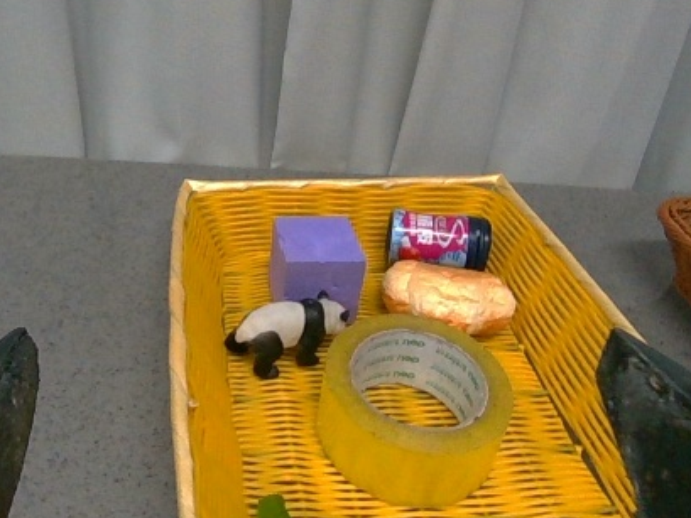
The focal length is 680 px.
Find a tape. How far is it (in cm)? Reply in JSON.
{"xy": [416, 466], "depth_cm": 36.8}
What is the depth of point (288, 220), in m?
0.515
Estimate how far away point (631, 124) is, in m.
0.699
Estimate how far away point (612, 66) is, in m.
0.659
